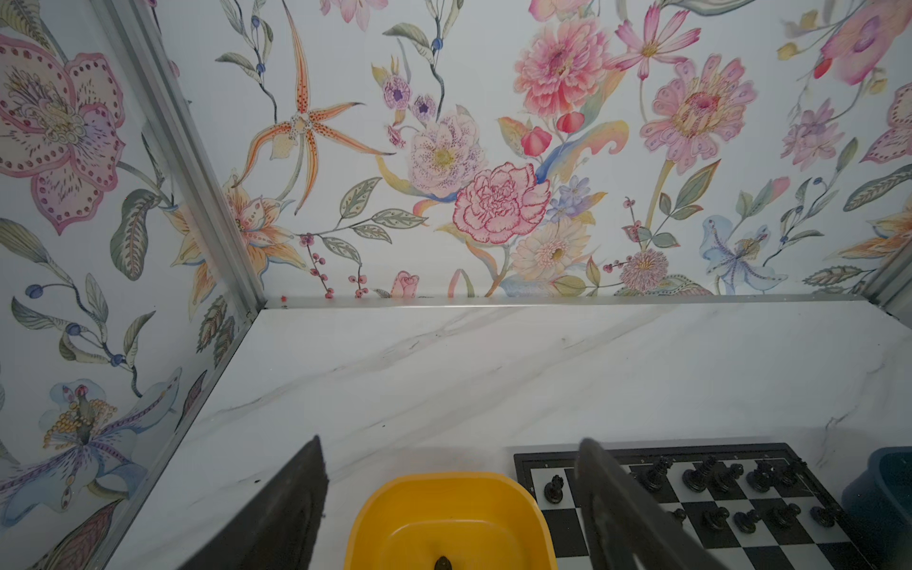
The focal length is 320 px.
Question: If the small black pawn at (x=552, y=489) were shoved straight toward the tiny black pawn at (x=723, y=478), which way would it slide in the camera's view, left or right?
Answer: right

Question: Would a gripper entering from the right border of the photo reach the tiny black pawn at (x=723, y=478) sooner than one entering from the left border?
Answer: yes

